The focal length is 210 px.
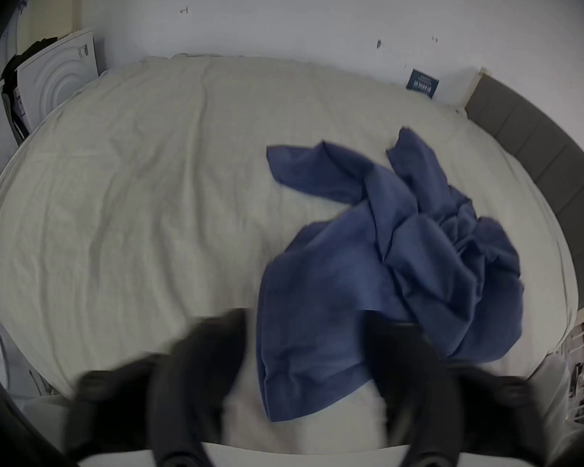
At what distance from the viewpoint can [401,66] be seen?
0.70m

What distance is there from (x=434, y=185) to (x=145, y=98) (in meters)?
0.61

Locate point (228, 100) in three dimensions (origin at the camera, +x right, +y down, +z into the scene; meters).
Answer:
(-0.129, -0.257, 0.337)

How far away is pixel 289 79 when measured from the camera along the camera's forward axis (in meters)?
0.46

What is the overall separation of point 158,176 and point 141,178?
1.10 inches

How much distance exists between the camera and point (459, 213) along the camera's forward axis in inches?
8.30

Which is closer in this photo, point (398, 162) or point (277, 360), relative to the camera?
point (277, 360)

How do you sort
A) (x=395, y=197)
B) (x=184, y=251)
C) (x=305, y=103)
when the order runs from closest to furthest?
(x=184, y=251)
(x=395, y=197)
(x=305, y=103)

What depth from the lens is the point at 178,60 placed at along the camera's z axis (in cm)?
57.4

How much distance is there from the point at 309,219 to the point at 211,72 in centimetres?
56.7

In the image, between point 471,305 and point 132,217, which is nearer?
point 471,305

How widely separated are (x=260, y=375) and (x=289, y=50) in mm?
1119

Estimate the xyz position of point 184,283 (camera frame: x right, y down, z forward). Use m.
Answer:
(-0.093, 0.044, 0.161)

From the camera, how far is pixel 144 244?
0.17 meters

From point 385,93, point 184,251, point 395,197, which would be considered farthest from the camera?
point 385,93

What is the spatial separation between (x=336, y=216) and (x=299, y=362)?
0.15 m

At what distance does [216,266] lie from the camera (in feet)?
0.57

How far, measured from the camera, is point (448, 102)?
0.78 meters

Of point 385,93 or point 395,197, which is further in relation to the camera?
point 385,93

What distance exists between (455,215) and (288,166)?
227 mm

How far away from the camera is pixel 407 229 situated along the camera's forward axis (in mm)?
186

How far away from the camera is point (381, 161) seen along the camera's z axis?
0.29 metres

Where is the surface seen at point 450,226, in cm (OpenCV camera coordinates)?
(18.9, -0.5, 19.9)
